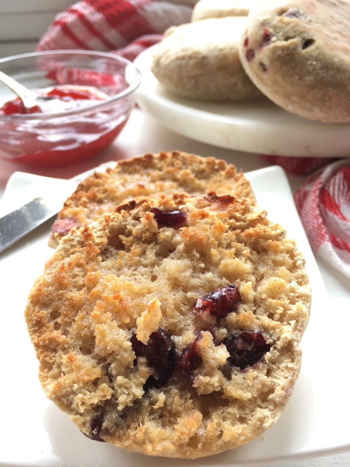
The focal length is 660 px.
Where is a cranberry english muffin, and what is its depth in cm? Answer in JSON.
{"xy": [172, 325], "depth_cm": 20.8}
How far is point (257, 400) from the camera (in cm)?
19.4
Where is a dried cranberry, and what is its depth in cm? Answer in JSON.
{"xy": [156, 356], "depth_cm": 20.0}
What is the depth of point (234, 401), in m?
0.195
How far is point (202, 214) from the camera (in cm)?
23.3
